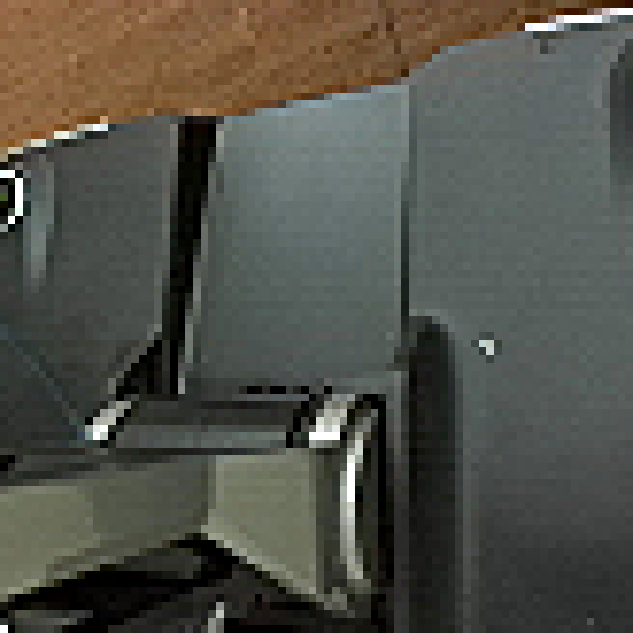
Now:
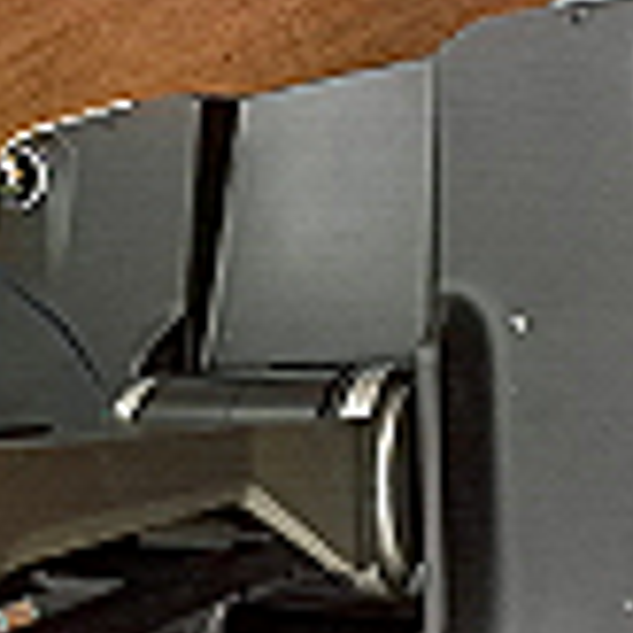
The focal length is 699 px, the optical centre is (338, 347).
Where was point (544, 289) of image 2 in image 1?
[511, 313]
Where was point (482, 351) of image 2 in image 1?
[450, 374]
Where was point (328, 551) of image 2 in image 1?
[294, 578]
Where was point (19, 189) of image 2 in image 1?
out of view
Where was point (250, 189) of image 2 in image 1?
[227, 210]
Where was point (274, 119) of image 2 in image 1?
[251, 142]
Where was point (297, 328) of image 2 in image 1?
[272, 349]
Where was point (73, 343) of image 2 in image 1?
[50, 363]
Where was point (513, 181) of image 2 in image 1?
[481, 206]
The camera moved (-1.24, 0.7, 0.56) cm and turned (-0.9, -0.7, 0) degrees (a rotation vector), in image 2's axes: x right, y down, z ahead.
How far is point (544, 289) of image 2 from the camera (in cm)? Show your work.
Same point in image 1: (511, 313)
Lens distortion: small
With the camera's turn undone = (511, 313) rotated by (0.9, 0.7, 0) degrees = (520, 302)
Parallax in x = 520 - 544 = -24 px
Pixels from centre = 520 - 338 = 182 px
Depth = (focal length * move right - pixels from centre * move ahead) / parallax = (699 * (-1.24) - 182 * 0.56) / (-24) = (-866.76 - 101.92) / (-24) = -968.68 / (-24) = 40.4 cm
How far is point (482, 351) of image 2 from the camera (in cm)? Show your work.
Same point in image 1: (450, 374)
Lens distortion: small
With the camera's turn undone = (450, 374) rotated by (0.9, 0.7, 0) degrees = (459, 363)
Parallax in x = 459 - 482 = -23 px
Pixels from centre = 459 - 338 = 121 px
Depth = (focal length * move right - pixels from centre * move ahead) / parallax = (699 * (-1.24) - 121 * 0.56) / (-23) = (-866.76 - 67.76) / (-23) = -934.52 / (-23) = 40.6 cm
